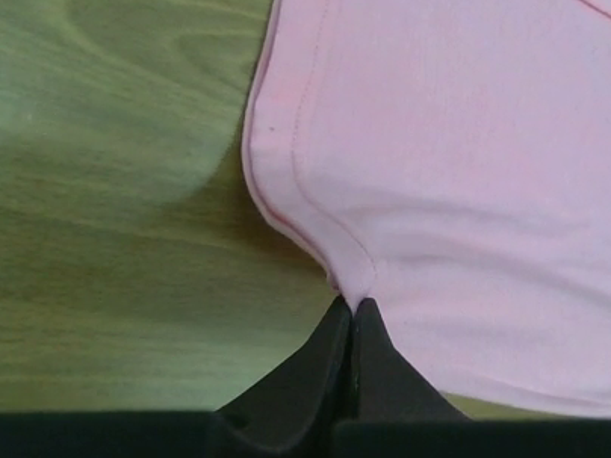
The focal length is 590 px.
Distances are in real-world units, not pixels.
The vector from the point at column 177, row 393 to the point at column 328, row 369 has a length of 13.1 centimeters.
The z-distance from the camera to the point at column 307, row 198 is 21.7 centimeters.
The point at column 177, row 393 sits 21.4 centimeters from the camera.
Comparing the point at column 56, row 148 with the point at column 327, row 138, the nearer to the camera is the point at column 56, row 148.
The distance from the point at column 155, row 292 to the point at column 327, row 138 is 8.1 centimeters.
